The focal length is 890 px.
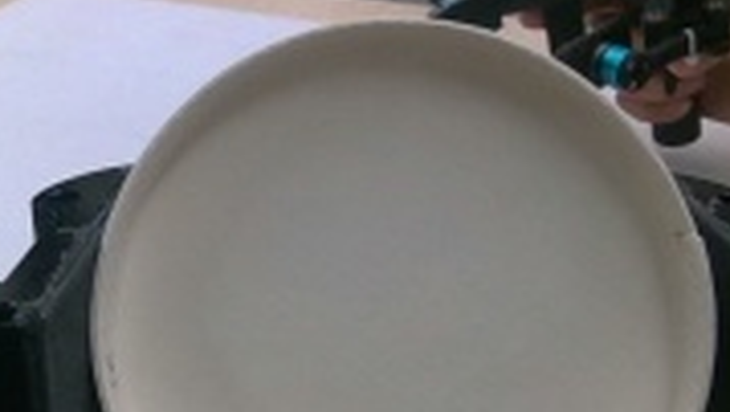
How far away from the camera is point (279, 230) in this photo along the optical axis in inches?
3.32

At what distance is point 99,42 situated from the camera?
562 millimetres

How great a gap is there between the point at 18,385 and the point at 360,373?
30 mm

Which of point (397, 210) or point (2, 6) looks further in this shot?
point (2, 6)

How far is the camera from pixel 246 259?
83 mm

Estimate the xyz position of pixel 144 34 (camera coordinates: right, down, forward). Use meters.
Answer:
(-0.146, -0.113, 0.581)

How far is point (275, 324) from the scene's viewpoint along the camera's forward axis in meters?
0.08

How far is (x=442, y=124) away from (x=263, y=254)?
0.071 feet

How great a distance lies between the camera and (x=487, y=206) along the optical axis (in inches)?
3.38

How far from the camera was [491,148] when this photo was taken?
0.285 ft

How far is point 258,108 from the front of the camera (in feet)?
0.28

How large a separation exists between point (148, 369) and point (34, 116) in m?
0.42

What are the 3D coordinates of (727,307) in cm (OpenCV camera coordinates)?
(3.5, 1.0, 8.8)

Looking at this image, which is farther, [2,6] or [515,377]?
[2,6]

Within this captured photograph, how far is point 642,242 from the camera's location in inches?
3.35

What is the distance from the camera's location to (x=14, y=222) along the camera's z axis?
378 mm

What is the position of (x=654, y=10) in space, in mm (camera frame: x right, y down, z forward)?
(112, -76, 353)

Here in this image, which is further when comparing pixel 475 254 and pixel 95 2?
pixel 95 2

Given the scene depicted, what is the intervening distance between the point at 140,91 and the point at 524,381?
1.479 feet
